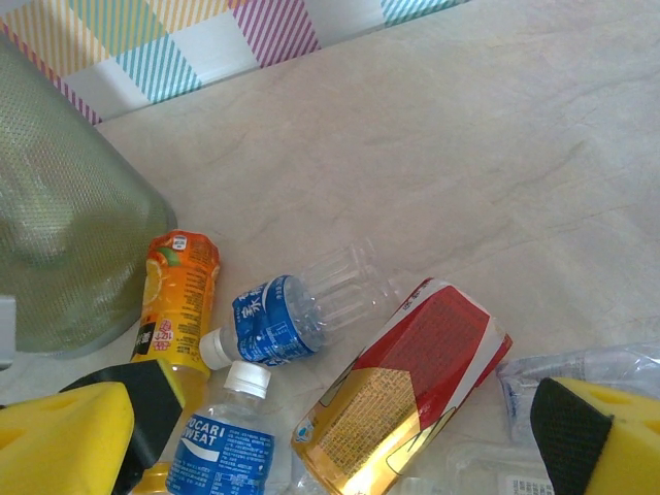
Looking at this photo, is the red-and-gold bottle at column 413, row 392 or the spot at column 95, row 198 farther from where the picture was taken?

spot at column 95, row 198

depth from camera for the spot at column 112, row 40
In metres, please.

0.513

Is it the spot at column 141, row 386 or the spot at column 130, row 262 that's closer to the camera?

spot at column 141, row 386

If I'm looking through this camera, how far away is the spot at column 152, row 205? In metres, please.

0.412

What is the distance between the red-and-gold bottle at column 413, row 392 and the spot at column 141, row 386, measured point to point? In metres, please.

0.154

